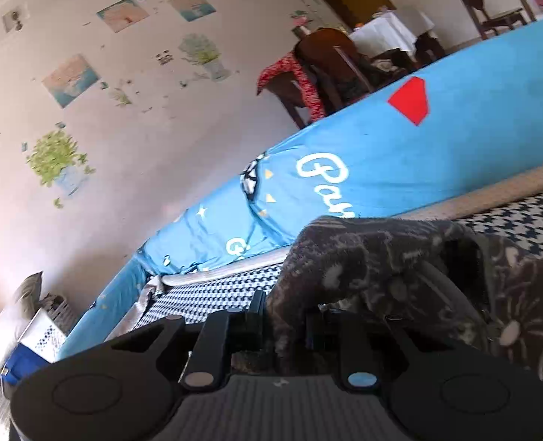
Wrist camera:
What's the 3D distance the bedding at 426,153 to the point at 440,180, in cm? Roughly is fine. Looks like 4 centimetres.
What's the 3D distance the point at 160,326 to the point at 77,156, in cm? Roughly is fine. Looks like 163 centimetres.
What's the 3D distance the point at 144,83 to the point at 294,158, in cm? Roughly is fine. Looks like 152 centimetres.
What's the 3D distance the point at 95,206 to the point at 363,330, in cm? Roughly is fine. Looks like 158 centimetres.
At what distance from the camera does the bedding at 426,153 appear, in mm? 305 millimetres, roughly.
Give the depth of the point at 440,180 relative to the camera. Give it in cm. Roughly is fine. Roughly 31 centimetres from the viewpoint.
